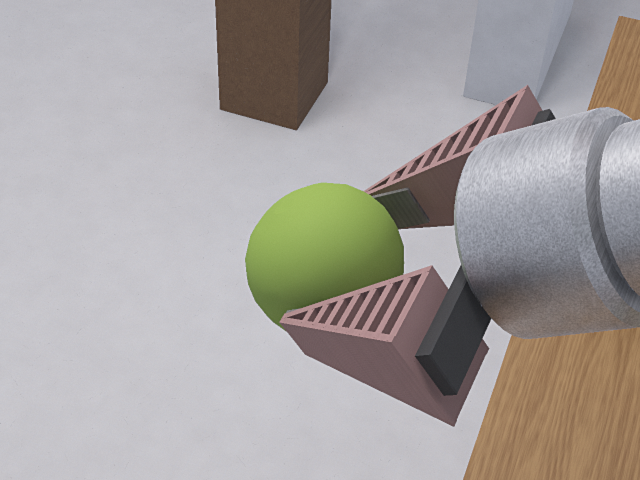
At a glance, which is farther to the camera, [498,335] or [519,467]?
[498,335]

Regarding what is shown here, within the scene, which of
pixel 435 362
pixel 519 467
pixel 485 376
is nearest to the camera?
pixel 435 362

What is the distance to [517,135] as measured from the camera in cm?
34.1

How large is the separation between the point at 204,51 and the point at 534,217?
204.1cm

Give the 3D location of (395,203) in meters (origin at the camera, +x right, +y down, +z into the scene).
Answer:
(0.030, -0.015, 0.424)

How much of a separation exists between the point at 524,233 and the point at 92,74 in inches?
79.00

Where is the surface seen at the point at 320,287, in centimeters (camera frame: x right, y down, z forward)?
(0.0, 1.7, 38.7)

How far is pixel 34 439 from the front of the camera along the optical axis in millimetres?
1580

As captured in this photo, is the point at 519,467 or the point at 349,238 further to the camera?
the point at 519,467

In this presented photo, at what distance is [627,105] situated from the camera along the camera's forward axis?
91.6 centimetres

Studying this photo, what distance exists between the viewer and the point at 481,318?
344 millimetres

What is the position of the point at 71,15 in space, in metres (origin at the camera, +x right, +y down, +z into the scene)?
(-0.557, -0.503, 2.373)

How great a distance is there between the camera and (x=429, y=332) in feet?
1.083

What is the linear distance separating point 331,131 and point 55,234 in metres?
0.582

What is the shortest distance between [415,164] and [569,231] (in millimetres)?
122

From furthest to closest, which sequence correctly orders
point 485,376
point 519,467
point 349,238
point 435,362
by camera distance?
1. point 485,376
2. point 519,467
3. point 349,238
4. point 435,362

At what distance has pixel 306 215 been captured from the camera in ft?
1.291

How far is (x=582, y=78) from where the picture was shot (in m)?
2.269

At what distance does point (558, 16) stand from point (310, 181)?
2.037 ft

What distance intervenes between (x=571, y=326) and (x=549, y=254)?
0.031 meters

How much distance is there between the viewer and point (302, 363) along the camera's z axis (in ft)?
5.570

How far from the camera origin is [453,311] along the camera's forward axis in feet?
1.095
